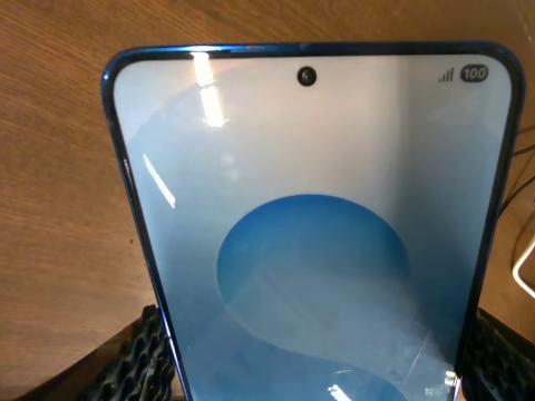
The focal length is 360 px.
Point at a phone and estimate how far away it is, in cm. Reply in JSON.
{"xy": [313, 155], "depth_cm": 7.0}
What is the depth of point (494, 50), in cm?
6.2
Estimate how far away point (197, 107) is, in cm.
6.7
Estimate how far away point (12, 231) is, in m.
0.22
